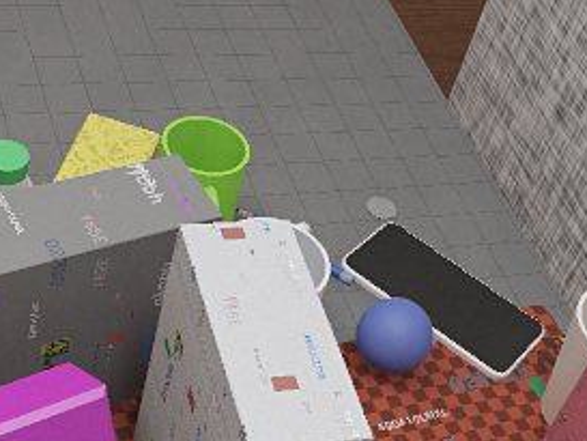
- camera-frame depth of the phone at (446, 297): 97.4 centimeters.
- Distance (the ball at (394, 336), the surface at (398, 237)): 15.3 centimeters.
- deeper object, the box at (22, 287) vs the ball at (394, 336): The ball.
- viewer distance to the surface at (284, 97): 112.5 centimeters.
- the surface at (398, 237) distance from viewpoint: 101.2 centimeters.
